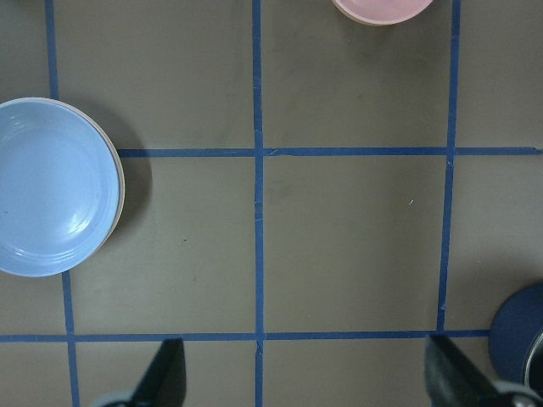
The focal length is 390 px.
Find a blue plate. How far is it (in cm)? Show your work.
Position in the image: (61, 170)
Opposite edges: (61, 103), (61, 271)
Apparent span = 271 - 103 = 168 px
Real span ≈ 19.7 cm
Depth = focal length · real span / apparent span = 390 · 19.7 / 168 = 45.7 cm
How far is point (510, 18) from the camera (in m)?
0.470
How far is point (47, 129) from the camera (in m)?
0.469
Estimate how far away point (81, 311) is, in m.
0.508
